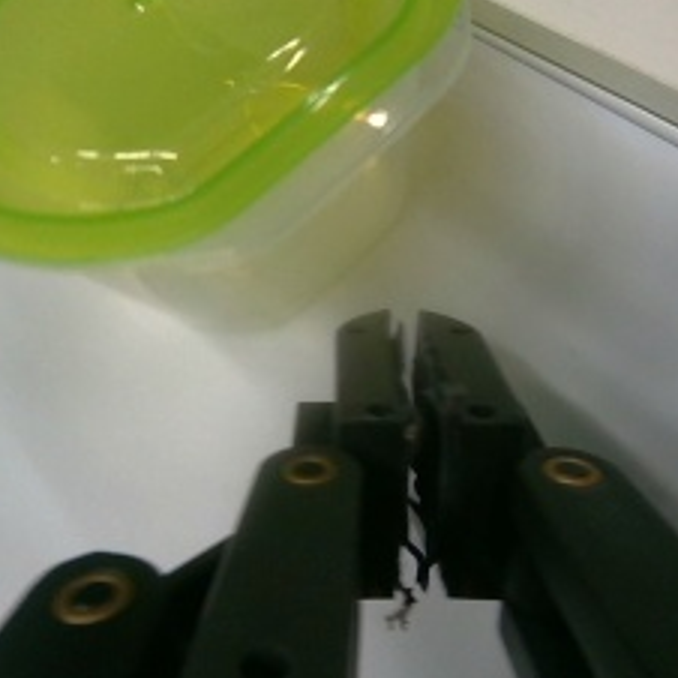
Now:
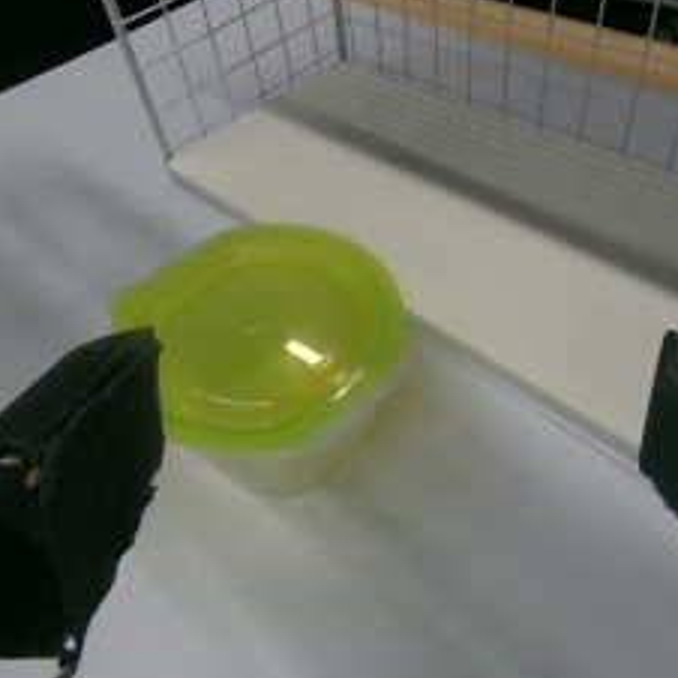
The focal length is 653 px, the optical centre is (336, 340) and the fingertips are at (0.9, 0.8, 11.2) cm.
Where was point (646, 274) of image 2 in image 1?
out of view
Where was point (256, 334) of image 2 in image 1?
[147, 13]
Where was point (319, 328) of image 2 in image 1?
out of view
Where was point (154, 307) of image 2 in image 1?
out of view
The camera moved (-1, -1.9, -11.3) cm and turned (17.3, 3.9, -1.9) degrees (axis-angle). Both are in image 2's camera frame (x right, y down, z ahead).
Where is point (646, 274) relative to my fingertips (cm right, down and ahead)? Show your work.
Match in image 1: out of view, so can't triangulate
Depth by eye: about 28.6 cm
Right of the camera = (x - centre x) * depth / focal length = (646 - 336) * 28.6 / 653 = 13.6 cm
Down from the camera = (y - centre y) * depth / focal length = (274 - 340) * 28.6 / 653 = -2.9 cm
From the fingertips = (right, down, depth) - fingertips = (13.6, -2.9, 28.6) - (0.9, 0.8, 11.2) = (12.7, -3.7, 17.4) cm
Is that point where the fingertips would close? no
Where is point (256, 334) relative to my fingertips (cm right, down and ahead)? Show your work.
Match in image 1: (147, 13)
Lens distortion: small
Corrected for the turn = (147, 13) rotated by (-17.3, -3.9, 1.9) degrees = (126, 223)
Disparity in x = 126 - 256 = -130 px
Pixels from centre = 126 - 336 = -210 px
Depth = (focal length * move right - pixels from centre * move ahead) / disparity = (653 * (-1) - (-210) * (-11.3)) / (-130) = (-653 - 2373) / (-130) = -3026 / (-130) = 23.3 cm
Right of the camera = (x - centre x) * depth / focal length = (256 - 336) * 23.3 / 653 = -2.9 cm
Down from the camera = (y - centre y) * depth / focal length = (334 - 340) * 23.3 / 653 = -0.2 cm
From the fingertips = (right, down, depth) - fingertips = (-2.9, -0.2, 23.3) - (0.9, 0.8, 11.2) = (-3.8, -1.0, 12.1) cm
Is that point where the fingertips would close? no
